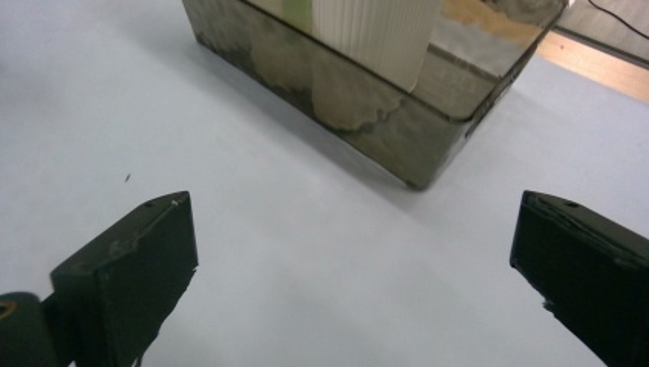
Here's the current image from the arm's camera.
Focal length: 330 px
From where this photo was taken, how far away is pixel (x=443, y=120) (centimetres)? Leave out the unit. 17.1
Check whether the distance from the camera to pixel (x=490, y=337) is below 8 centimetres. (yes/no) no
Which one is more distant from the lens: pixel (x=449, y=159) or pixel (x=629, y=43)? pixel (x=629, y=43)
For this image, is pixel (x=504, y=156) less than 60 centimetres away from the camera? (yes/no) yes
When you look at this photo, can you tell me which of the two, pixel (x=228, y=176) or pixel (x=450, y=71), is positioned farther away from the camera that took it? pixel (x=450, y=71)
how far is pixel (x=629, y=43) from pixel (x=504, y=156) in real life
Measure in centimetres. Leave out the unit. 161.0
